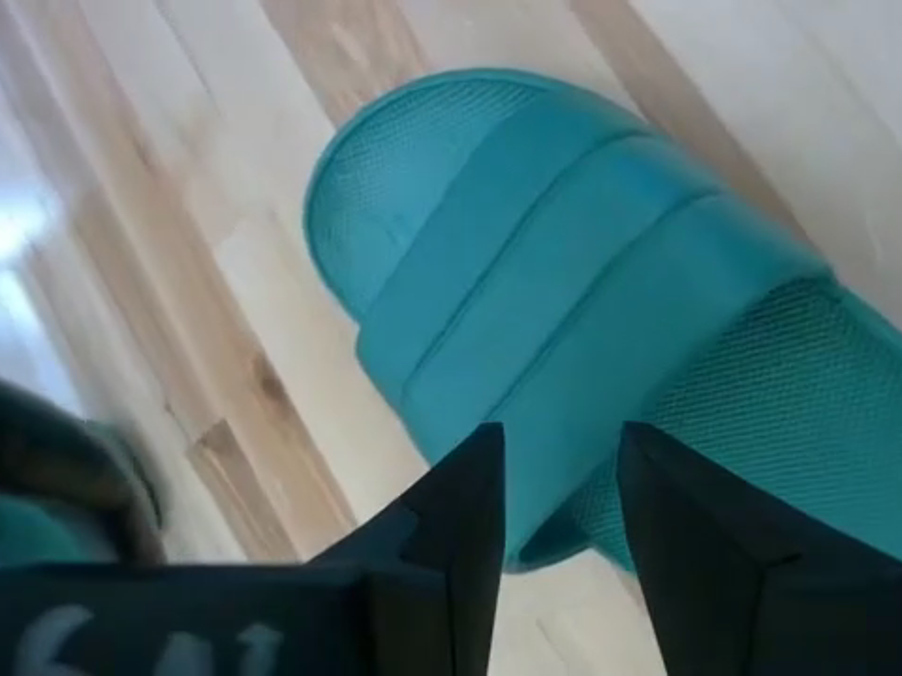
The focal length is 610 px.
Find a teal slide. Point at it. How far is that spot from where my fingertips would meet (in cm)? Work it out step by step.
Where the fingertips would meet: pixel (566, 450), depth: about 11.0 cm
Teal slide: pixel (577, 297), depth: about 12.7 cm
Ahead = object depth - fingertip depth = 12.7 - 11.0 = 1.7 cm
Right of the fingertips: about 0.4 cm
Down from the fingertips: about -2.9 cm
Distance = sqrt(ahead^2 + right^2 + down^2) = sqrt(1.7^2 + 0.4^2 + (-2.9)^2) = 3.4 cm
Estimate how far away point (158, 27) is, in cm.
25.9
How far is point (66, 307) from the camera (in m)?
0.326
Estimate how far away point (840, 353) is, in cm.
13.3
